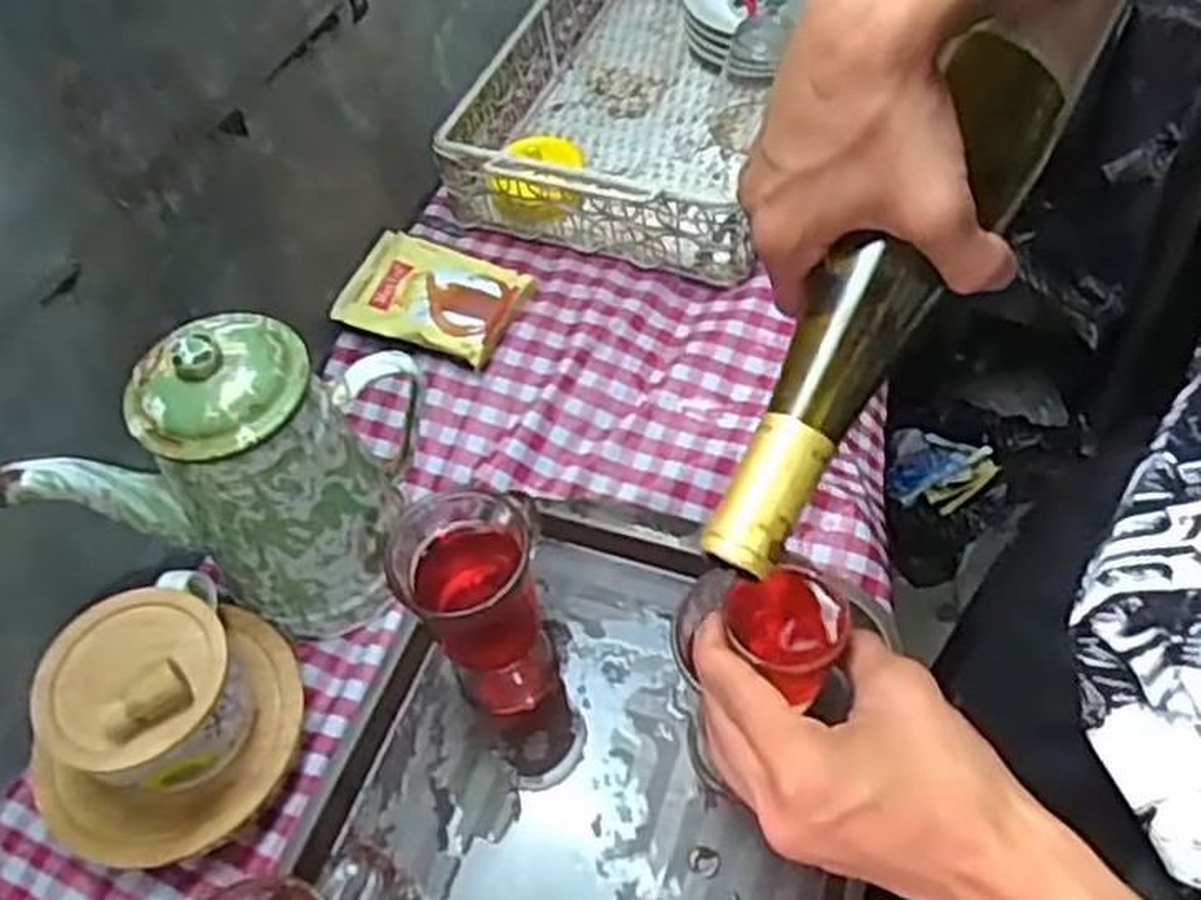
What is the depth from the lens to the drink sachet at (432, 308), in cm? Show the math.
Opposite edges: (355, 271), (510, 323)
Real size across the view ≈ 12.2 cm
Size in the image = √((510 − 355)² + (323 − 271)²) = 163 px
Focal length ≈ 960 px
Distance = focal length × real size ÷ size in the image = 960 × 12.2 ÷ 163 = 71.9 cm
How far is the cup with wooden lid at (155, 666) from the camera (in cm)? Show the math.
Opposite edges: (30, 698), (252, 698)
Real size across the view ≈ 12.0 cm
Size in the image = 252 − 30 = 222 px
Distance = focal length × real size ÷ size in the image = 960 × 12.0 ÷ 222 = 51.9 cm
